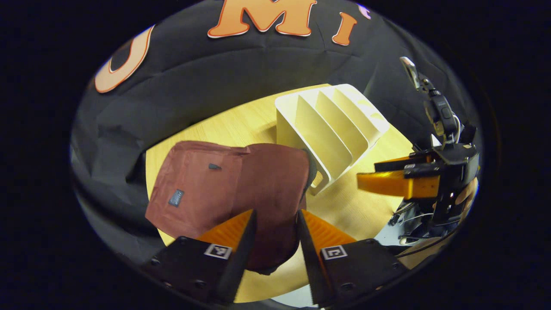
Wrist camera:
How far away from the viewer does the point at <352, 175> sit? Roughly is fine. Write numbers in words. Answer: Thirty-eight centimetres.
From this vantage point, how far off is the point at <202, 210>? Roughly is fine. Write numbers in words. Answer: Twenty-five centimetres.
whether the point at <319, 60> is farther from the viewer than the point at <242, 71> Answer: Yep.
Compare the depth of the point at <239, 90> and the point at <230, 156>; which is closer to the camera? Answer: The point at <230, 156>.
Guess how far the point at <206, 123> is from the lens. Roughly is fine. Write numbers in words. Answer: Forty-nine centimetres.
